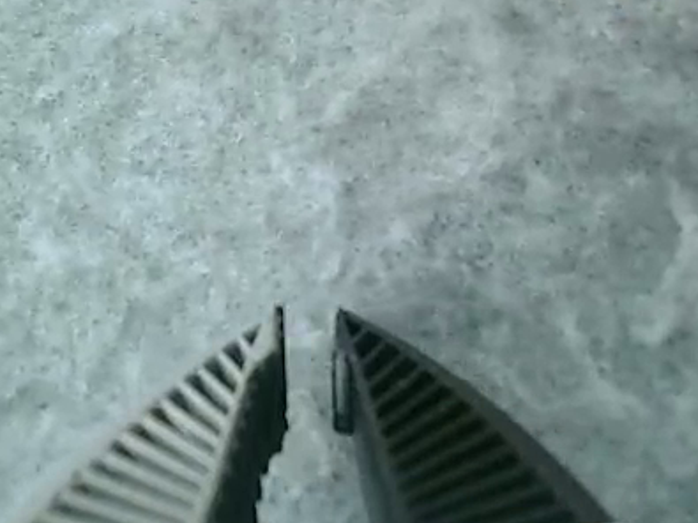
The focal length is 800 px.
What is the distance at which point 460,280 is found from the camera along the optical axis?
0.161 meters

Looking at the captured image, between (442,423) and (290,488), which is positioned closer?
(442,423)

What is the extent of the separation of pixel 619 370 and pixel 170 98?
0.112 meters

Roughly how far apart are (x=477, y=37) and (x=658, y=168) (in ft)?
0.159

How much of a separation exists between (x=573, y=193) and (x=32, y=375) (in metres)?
0.119

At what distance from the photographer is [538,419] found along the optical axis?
0.151 meters

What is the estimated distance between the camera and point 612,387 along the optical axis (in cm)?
15.1

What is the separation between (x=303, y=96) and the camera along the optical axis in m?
0.178

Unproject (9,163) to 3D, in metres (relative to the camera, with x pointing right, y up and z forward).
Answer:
(-0.078, 0.023, 0.183)

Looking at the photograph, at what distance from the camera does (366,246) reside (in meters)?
0.167

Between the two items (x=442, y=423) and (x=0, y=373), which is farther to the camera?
(x=0, y=373)

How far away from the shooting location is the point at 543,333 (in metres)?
0.156

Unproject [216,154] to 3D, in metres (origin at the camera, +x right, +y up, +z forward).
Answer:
(-0.029, 0.024, 0.176)

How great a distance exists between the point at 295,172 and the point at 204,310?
35 millimetres

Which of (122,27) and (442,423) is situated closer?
(442,423)

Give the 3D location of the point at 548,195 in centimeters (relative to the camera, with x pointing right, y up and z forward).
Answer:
(4.1, 1.4, 16.3)

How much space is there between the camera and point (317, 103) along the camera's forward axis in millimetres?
177

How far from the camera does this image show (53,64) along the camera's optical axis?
186 millimetres

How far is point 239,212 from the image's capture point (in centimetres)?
17.3

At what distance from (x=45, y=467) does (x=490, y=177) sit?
108 mm

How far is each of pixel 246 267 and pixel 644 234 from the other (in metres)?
0.082
